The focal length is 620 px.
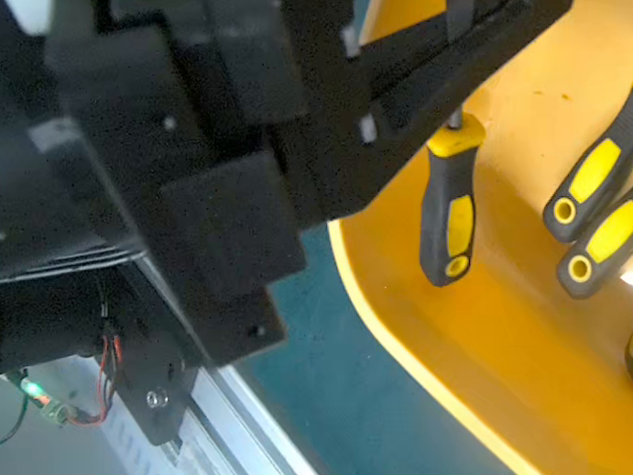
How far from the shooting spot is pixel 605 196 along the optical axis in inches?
7.54

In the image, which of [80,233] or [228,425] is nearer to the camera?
[80,233]

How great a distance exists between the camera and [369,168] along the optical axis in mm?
125

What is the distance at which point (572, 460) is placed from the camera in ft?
0.510

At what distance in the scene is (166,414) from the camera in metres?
0.403

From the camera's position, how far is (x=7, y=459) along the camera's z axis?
590mm

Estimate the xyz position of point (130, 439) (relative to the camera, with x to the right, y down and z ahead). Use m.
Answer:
(-0.107, 0.116, 0.448)

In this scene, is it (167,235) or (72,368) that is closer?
(167,235)

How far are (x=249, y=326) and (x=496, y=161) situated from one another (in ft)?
0.455

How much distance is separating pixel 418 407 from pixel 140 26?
0.695 feet

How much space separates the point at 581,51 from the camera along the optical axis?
0.201 metres

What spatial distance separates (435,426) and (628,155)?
5.50 inches

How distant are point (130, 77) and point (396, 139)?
2.02 inches

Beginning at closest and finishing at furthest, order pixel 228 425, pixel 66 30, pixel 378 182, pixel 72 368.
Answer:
pixel 66 30
pixel 378 182
pixel 228 425
pixel 72 368

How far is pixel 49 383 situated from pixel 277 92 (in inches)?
17.57

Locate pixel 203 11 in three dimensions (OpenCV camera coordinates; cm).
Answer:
(-1.6, -3.2, 10.0)

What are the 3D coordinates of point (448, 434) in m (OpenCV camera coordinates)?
(0.057, 0.077, 0.263)

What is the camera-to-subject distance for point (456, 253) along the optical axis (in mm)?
201

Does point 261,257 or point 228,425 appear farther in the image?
point 228,425

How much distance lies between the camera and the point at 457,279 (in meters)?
0.207

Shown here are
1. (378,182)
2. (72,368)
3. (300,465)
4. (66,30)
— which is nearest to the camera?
(66,30)

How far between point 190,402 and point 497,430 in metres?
0.271

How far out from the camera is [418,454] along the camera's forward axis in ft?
0.907
